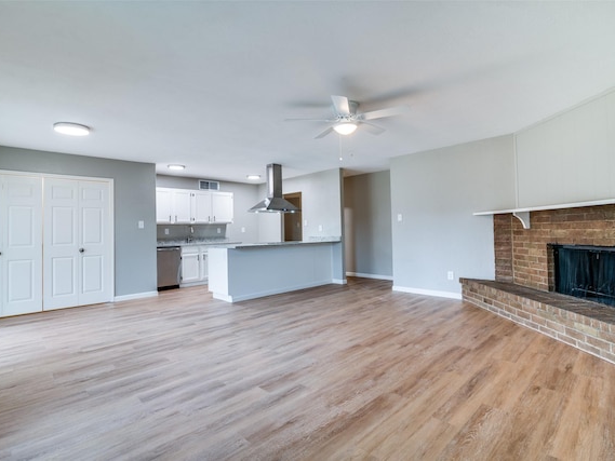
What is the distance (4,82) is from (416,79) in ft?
11.4

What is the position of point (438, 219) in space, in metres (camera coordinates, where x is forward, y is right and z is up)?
(5.11, 2.13, 0.18)

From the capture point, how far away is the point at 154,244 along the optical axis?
5.55 m

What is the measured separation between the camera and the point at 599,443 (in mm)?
1631

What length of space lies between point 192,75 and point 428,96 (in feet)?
7.19

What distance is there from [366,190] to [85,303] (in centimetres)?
598

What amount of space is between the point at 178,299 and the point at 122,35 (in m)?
4.20

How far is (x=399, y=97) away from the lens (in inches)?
119

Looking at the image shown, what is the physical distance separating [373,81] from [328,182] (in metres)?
4.07

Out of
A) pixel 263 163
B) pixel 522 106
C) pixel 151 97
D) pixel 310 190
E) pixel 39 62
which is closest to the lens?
pixel 39 62

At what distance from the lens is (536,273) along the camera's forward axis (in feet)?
13.3

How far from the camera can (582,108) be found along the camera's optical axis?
3407 millimetres

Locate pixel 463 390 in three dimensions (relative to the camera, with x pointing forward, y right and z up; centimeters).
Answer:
(215, 106, -110)

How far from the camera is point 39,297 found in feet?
14.4

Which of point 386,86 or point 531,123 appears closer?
point 386,86

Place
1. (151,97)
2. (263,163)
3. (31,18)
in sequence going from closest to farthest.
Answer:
(31,18), (151,97), (263,163)

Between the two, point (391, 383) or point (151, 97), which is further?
point (151, 97)

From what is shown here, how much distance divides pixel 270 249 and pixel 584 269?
4235 mm

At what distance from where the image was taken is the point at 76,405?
195 cm

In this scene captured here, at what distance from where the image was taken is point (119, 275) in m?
5.11

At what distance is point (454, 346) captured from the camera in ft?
9.68

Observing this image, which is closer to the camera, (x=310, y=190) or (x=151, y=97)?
(x=151, y=97)

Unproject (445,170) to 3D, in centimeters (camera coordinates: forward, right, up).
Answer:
(502, 221, 97)
